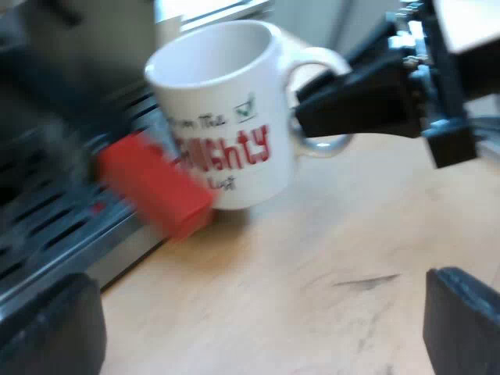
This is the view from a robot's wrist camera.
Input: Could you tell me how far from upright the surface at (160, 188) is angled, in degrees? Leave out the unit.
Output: 88
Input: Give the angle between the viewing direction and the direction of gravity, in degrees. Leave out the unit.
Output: 46
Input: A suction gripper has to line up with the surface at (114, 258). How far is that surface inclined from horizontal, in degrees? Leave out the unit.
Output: 78
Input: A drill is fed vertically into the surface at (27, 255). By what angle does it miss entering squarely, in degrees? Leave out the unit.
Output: 2
